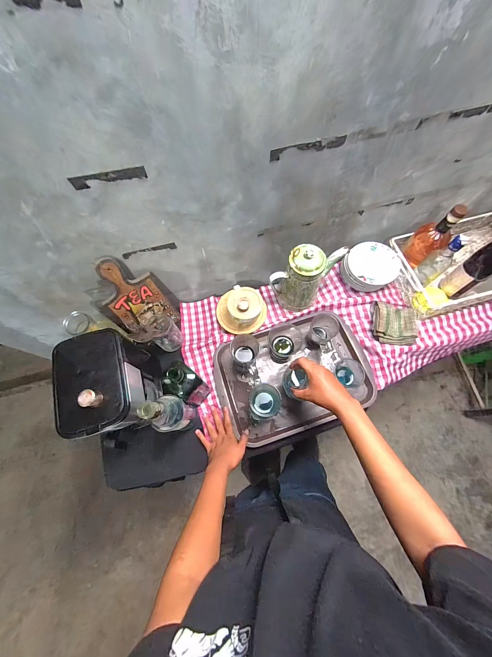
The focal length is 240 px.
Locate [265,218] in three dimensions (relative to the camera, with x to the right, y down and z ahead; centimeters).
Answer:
(4.7, -26.3, 58.1)

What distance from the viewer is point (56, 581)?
110.1cm

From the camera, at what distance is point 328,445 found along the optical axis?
50.83 inches

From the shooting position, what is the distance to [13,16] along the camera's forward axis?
24.7cm

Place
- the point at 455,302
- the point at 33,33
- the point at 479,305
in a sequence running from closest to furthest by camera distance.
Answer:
the point at 33,33, the point at 455,302, the point at 479,305

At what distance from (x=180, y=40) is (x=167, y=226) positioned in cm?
28.2

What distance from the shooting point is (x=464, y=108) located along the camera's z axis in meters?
0.463

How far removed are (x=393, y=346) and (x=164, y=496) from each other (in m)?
1.308

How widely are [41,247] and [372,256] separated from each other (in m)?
0.849

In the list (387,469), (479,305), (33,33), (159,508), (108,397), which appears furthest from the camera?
(159,508)

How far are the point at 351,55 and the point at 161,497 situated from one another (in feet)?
5.456

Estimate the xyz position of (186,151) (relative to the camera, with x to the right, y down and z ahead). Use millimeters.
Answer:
(-100, -295, 405)

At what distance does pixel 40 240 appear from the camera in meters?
0.484

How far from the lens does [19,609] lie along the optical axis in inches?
41.59

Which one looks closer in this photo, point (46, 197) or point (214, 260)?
point (46, 197)

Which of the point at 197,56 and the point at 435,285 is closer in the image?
the point at 197,56

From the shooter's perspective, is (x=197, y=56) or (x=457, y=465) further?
(x=457, y=465)

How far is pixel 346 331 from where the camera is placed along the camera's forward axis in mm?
749

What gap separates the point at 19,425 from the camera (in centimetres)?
138.3

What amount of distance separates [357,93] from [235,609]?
0.730 meters

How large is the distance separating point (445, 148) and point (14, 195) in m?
0.859

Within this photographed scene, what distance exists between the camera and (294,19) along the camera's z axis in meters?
0.299

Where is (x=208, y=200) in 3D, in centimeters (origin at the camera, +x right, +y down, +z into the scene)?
(-7.8, -26.3, 50.0)
